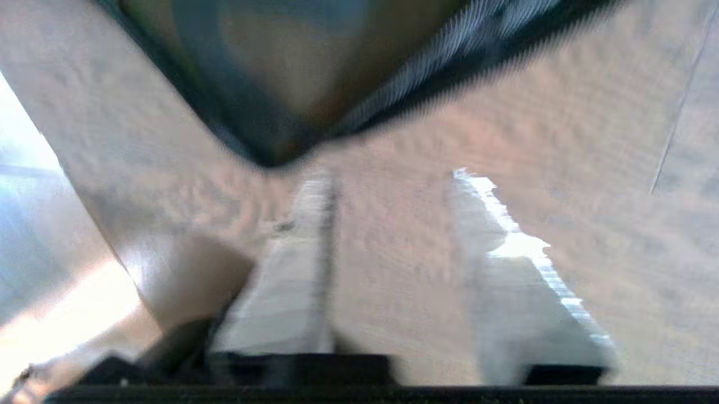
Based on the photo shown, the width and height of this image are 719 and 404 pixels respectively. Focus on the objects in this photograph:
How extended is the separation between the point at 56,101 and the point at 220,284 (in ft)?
1.09

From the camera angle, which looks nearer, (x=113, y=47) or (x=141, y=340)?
(x=113, y=47)

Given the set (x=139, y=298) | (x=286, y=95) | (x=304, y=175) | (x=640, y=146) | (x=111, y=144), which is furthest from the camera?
(x=139, y=298)

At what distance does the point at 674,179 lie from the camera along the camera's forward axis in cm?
25.1

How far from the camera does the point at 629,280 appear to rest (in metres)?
0.30

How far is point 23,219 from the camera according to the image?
0.72m

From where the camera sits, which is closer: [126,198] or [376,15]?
[376,15]

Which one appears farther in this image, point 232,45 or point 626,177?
point 626,177

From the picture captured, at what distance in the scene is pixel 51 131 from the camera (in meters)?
0.52

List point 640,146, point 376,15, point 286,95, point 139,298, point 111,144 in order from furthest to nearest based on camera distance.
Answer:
point 139,298
point 111,144
point 640,146
point 286,95
point 376,15

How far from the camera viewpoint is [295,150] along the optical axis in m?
0.15

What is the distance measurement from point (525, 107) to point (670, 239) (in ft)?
0.49

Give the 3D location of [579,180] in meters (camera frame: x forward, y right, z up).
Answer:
(0.276, 0.167, 0.018)

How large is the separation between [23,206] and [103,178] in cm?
30.7

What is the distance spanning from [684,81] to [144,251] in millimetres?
699

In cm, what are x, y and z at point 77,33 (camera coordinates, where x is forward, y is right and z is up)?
(39.6, -31.2, 18.8)

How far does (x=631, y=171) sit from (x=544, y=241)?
86mm

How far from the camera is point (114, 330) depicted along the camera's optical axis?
0.84m

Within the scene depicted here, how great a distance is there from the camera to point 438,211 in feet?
1.12

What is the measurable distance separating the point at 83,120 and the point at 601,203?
59.6cm

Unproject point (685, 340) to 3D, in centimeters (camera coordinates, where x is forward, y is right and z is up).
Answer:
(31.3, 28.0, -11.8)

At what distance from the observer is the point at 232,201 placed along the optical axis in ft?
1.47

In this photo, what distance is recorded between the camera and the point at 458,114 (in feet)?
0.94
